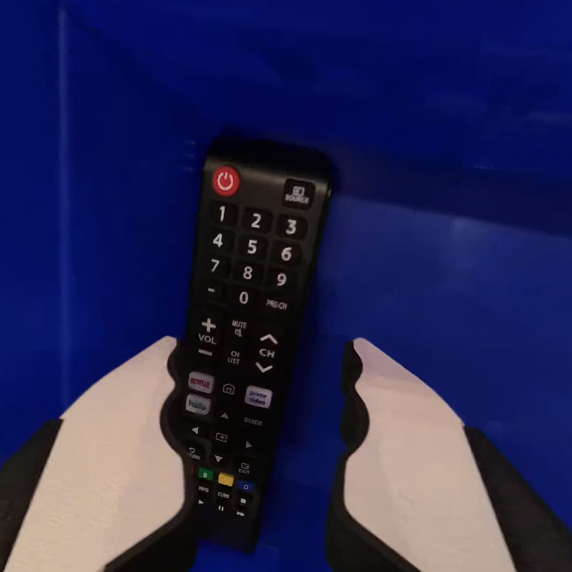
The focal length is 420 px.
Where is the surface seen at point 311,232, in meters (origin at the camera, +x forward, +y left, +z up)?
(0.143, -0.008, 0.015)

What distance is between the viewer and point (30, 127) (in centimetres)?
8.9

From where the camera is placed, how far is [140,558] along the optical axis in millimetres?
57

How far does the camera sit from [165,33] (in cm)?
9.8

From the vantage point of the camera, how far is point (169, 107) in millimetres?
135

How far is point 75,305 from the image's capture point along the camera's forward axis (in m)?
0.11

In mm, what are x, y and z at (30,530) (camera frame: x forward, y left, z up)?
(59, 41, -39)

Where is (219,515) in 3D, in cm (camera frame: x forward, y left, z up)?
(16.7, 2.9, -10.1)

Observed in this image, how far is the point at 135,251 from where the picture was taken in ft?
0.43

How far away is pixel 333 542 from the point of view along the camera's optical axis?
68 mm

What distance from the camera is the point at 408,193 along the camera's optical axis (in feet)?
0.52

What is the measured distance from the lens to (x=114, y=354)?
0.13 meters
